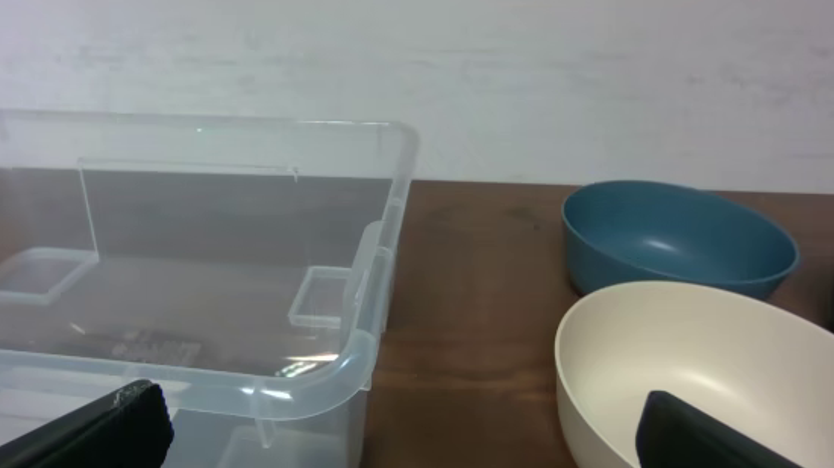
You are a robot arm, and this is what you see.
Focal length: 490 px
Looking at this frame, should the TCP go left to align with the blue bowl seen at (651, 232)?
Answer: no
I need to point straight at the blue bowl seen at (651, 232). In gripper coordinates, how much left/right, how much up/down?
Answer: right 24.0 centimetres / down 10.8 centimetres
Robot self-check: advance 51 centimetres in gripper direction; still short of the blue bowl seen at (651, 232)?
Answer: no
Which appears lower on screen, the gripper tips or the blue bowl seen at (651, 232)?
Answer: the gripper tips
